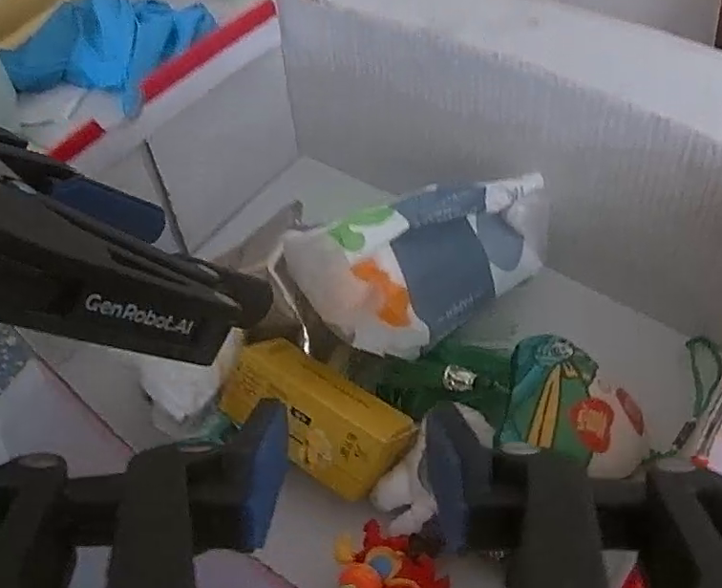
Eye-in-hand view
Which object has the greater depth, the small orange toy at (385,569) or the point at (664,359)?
That's the point at (664,359).
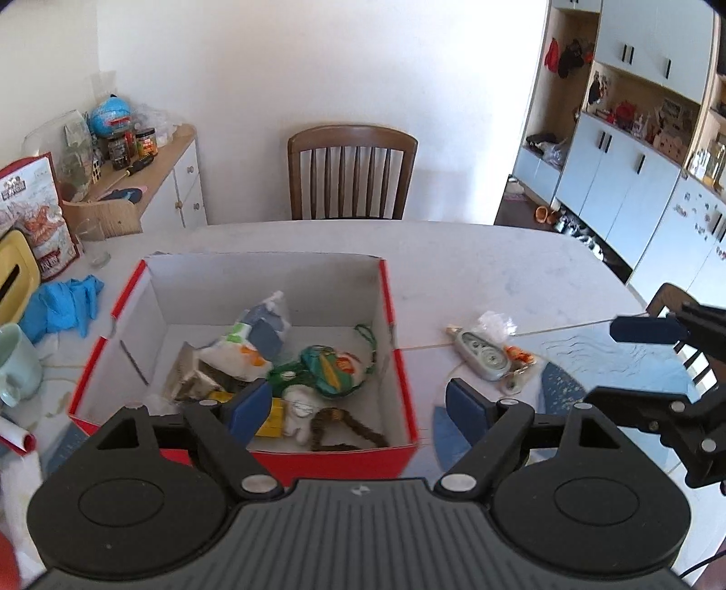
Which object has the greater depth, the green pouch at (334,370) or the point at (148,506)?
That's the green pouch at (334,370).
